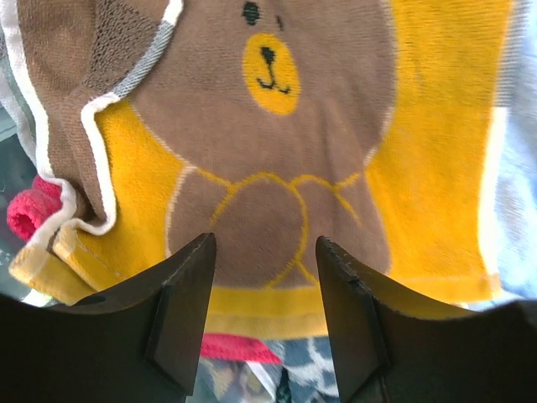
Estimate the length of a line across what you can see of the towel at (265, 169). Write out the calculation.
Physical size ≈ 22.5 cm
Edge pixels: (38, 169), (497, 169)
Size in pixels = 497 − 38 = 459 px
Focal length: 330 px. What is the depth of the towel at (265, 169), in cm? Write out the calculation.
Distance = focal length × physical size ÷ size in pixels = 330 × 22.5 ÷ 459 = 16.2 cm
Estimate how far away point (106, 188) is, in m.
0.150
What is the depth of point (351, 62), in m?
0.168
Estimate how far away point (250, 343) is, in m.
0.172
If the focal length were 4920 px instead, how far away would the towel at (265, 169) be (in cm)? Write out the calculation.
Distance = focal length × physical size ÷ size in pixels = 4920 × 22.5 ÷ 459 = 241.2 cm
